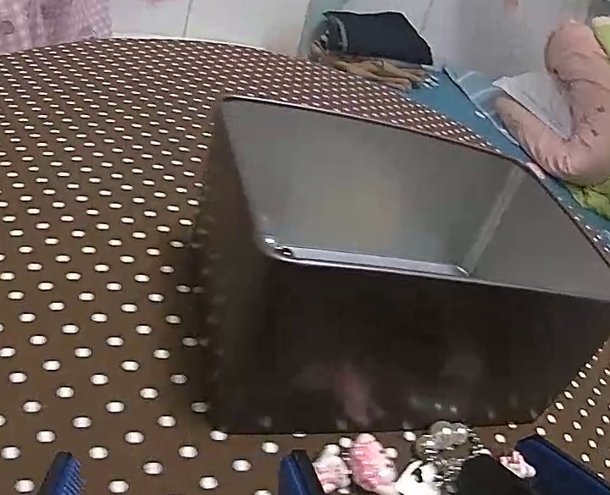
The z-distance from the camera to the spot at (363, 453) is 15 centimeters.
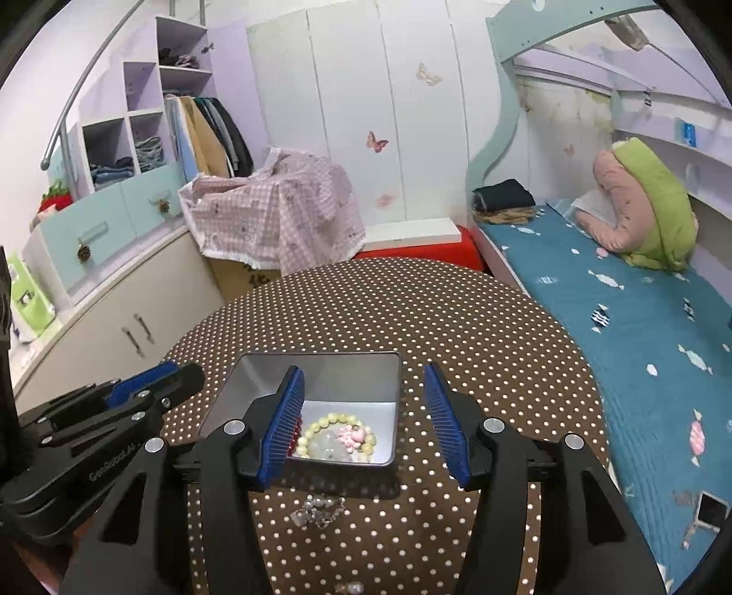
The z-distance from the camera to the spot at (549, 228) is 120 centimeters.
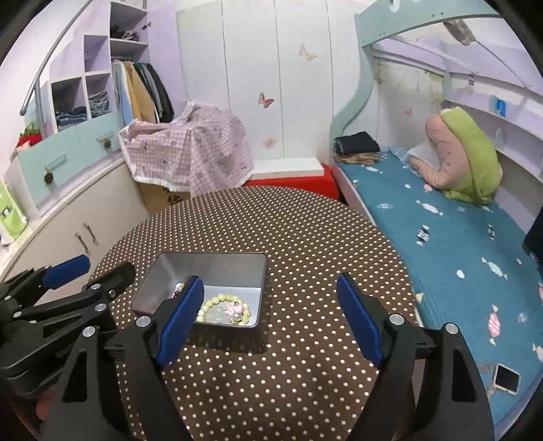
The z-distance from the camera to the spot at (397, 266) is 27 centimeters.
